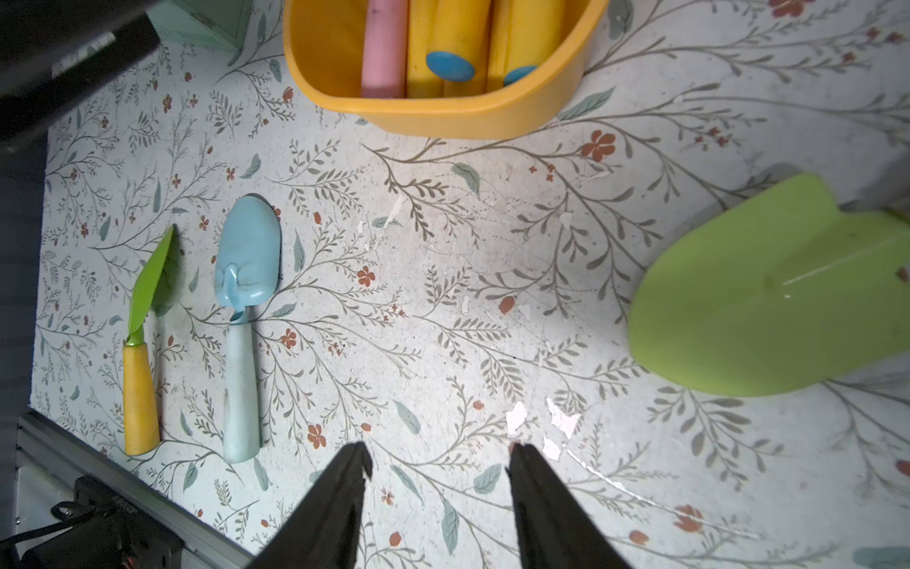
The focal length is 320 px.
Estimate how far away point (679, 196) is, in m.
0.159
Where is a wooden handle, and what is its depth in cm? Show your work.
Location: (141, 403)
Opposite edges: (138, 345), (142, 453)
Size in the image = sqrt((142 - 138)^2 + (453 - 345)^2) = 108 px
Real size ≈ 9.9 cm
Distance = focal length * real size / size in the image = 320 * 9.9 / 108 = 29.3 cm
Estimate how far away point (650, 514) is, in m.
0.162
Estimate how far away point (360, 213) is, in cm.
23.7
